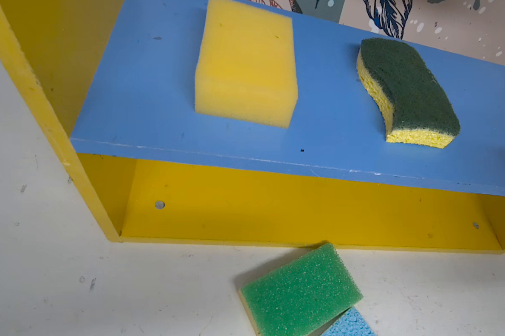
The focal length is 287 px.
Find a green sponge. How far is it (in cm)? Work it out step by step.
Position in the image: (301, 295)
Endpoints: (253, 324), (349, 273)
Span in pixels = √((349 − 253)² + (324 − 273)²) = 109 px
Real span ≈ 11.5 cm
Depth = focal length × real span ÷ span in pixels = 287 × 11.5 ÷ 109 = 30.3 cm
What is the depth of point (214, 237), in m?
0.307
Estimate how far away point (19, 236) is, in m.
0.269
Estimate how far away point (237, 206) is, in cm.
33.2
